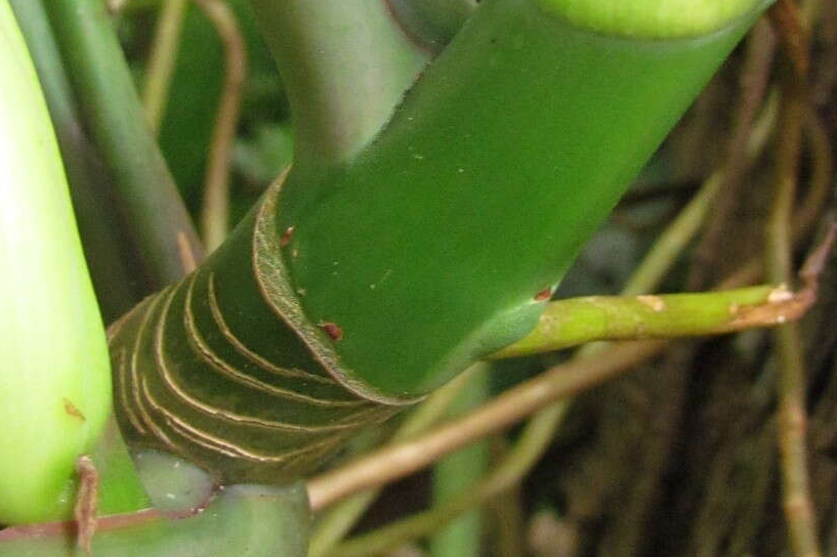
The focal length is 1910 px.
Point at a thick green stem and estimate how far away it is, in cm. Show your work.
Pixel: (407, 245)
Edges: (155, 439), (734, 31)
Size in pixels = √((734 − 155)² + (439 − 31)²) = 708 px
Actual size ≈ 8.3 cm
Distance from the camera = focal length × actual size / size in pixels = 1910 × 8.3 / 708 = 22.4 cm
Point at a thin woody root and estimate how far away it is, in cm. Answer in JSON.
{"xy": [797, 487], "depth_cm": 34.6}
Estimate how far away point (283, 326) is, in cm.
23.3
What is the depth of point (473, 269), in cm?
22.0
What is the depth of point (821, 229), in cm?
41.4
